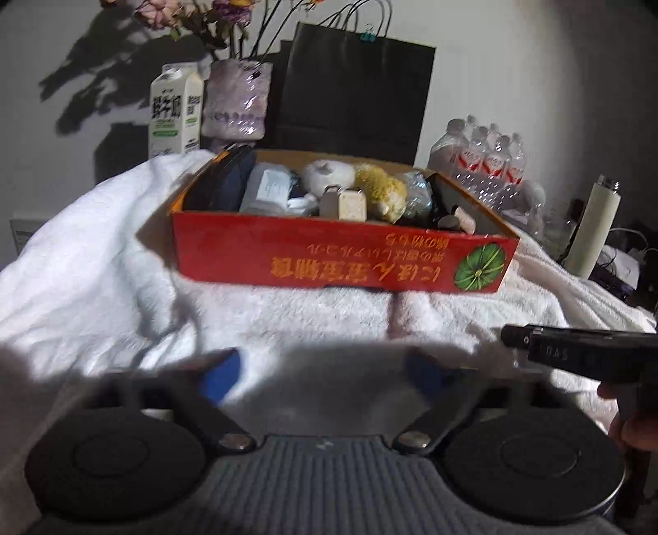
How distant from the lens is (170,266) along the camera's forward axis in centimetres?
25.2

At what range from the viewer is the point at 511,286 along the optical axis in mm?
315

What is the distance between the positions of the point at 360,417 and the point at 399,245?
5.55 inches

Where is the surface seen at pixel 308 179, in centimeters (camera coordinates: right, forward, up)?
(-2.2, 35.1, 11.4)

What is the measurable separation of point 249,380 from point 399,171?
0.37m

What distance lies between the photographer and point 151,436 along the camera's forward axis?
0.05 m

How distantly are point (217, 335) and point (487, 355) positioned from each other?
0.19 meters

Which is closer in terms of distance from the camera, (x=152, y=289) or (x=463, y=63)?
(x=152, y=289)

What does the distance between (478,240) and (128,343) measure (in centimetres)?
28.3

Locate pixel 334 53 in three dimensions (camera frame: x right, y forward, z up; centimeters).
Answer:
(1.3, 42.2, 37.6)

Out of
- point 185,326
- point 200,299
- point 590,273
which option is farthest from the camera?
point 590,273

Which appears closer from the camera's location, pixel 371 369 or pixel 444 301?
pixel 371 369

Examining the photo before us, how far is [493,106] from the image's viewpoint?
53.3 centimetres

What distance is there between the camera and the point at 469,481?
44 mm

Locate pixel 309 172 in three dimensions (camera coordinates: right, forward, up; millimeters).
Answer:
(-20, 349, 121)

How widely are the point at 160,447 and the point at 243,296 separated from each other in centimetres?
20.2

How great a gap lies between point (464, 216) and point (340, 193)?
0.563 ft

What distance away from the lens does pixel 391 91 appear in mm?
446

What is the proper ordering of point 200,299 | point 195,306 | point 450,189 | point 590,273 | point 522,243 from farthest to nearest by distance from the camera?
point 590,273 → point 450,189 → point 522,243 → point 200,299 → point 195,306

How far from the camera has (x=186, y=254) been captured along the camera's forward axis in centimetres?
23.5

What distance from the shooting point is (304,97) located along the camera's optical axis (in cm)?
45.4

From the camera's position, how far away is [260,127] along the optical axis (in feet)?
1.60
